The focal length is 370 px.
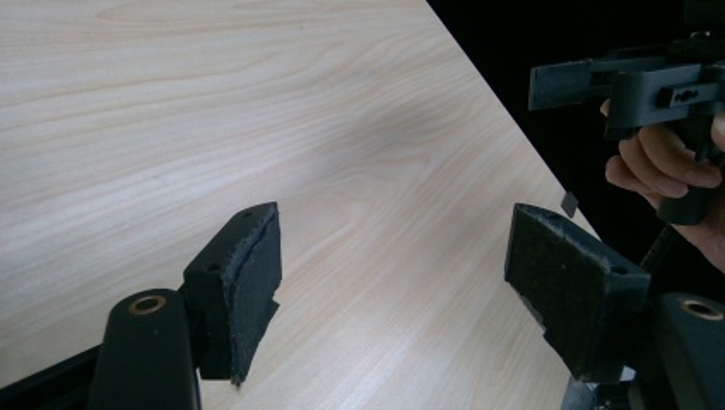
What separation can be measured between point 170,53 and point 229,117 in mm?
55

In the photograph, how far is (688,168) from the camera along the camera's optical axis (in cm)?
21.9

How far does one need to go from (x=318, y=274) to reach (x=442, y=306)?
4.10 inches

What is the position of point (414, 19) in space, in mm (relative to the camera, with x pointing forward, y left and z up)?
(458, -67, 230)

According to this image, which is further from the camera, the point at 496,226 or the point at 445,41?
the point at 445,41

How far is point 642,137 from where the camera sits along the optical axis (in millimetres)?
231

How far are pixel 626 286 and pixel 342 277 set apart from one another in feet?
0.613

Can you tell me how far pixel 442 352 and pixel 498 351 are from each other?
0.061m

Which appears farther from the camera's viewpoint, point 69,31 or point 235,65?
point 235,65

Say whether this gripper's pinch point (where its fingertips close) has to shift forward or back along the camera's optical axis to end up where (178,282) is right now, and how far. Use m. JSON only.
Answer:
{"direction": "forward", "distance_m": 0.071}

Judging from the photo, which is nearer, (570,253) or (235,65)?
(570,253)

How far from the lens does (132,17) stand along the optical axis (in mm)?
235

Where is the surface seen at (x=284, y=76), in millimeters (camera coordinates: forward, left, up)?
(288, 59, 100)

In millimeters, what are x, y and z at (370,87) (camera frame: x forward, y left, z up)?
(344, -9, 108)

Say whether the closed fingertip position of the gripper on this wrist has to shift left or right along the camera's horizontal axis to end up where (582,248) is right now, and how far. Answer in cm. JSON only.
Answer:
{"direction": "right", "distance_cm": 3.3}

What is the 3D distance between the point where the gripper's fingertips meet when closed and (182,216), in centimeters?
13.8

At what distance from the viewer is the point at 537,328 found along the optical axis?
330 mm

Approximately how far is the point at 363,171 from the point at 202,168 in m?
0.120

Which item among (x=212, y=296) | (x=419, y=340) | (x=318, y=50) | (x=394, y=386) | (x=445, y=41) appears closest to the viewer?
(x=212, y=296)

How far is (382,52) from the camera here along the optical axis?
15.04 inches

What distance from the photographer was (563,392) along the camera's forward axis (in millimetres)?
313

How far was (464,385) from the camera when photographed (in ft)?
0.841

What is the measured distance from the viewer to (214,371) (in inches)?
2.80

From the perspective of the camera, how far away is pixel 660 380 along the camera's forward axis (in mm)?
59

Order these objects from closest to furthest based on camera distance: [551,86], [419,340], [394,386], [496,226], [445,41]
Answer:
1. [551,86]
2. [394,386]
3. [419,340]
4. [496,226]
5. [445,41]

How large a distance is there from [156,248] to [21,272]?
0.051 meters

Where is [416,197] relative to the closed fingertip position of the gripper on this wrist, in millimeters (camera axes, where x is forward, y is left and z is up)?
(202, -36, 13)
